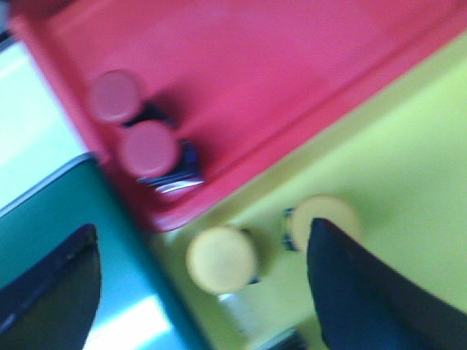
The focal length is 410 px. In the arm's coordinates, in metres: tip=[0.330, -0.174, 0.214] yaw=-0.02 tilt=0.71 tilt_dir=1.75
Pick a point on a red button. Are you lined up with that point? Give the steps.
Red button: at (149, 151)
Where the gripper would land if lowered vertically: (247, 267)
Offset right in the picture ≈ -0.057 m
Offset up in the picture ≈ 0.069 m
Picture right, in the arm's axes = (cos(yaw), sin(yaw)) = (cos(-0.02), sin(-0.02)) = (1.000, -0.020)
Picture up, in the arm's axes = (-sin(yaw), cos(yaw)) = (0.020, 1.000)
Move = offset right * picture right + offset up * picture up = -0.057 * (1.000, -0.020) + 0.069 * (0.020, 1.000) = (-0.056, 0.070) m
Target = tip + move = (0.330, -0.174) + (-0.056, 0.070) = (0.274, -0.104) m
Distance to move = sqrt((-0.056)^2 + 0.070^2) = 0.090 m
Lined up (within 0.02 m)? 0.090 >= 0.02, so no
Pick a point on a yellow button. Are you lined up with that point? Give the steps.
Yellow button: at (221, 258)
Where the gripper would land if lowered vertically: (247, 267)
Offset right in the picture ≈ -0.015 m
Offset up in the picture ≈ 0.005 m
Picture right, in the arm's axes = (cos(yaw), sin(yaw)) = (cos(-0.02), sin(-0.02)) = (1.000, -0.020)
Picture up, in the arm's axes = (-sin(yaw), cos(yaw)) = (0.020, 1.000)
Move = offset right * picture right + offset up * picture up = -0.015 * (1.000, -0.020) + 0.005 * (0.020, 1.000) = (-0.015, 0.005) m
Target = tip + move = (0.330, -0.174) + (-0.015, 0.005) = (0.315, -0.169) m
Distance to move = sqrt((-0.015)^2 + 0.005^2) = 0.016 m
Lined up (within 0.02 m)? 0.016 < 0.02, so yes
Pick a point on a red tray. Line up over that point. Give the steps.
Red tray: at (257, 47)
Where the gripper would land if lowered vertically: (247, 267)
Offset right in the picture ≈ 0.012 m
Offset up in the picture ≈ 0.177 m
Picture right, in the arm's axes = (cos(yaw), sin(yaw)) = (cos(-0.02), sin(-0.02)) = (1.000, -0.020)
Picture up, in the arm's axes = (-sin(yaw), cos(yaw)) = (0.020, 1.000)
Move = offset right * picture right + offset up * picture up = 0.012 * (1.000, -0.020) + 0.177 * (0.020, 1.000) = (0.016, 0.177) m
Target = tip + move = (0.330, -0.174) + (0.016, 0.177) = (0.346, 0.003) m
Distance to move = sqrt(0.016^2 + 0.177^2) = 0.178 m
Lined up already (within 0.02 m)? 0.178 >= 0.02, so no
